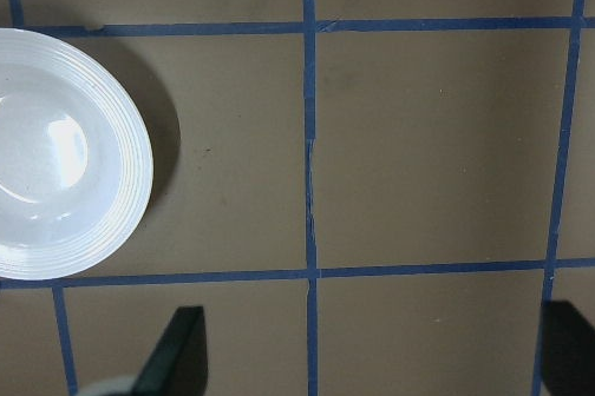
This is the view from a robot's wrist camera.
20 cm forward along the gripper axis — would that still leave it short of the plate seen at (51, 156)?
yes

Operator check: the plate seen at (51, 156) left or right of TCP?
It's left for the plate seen at (51, 156).

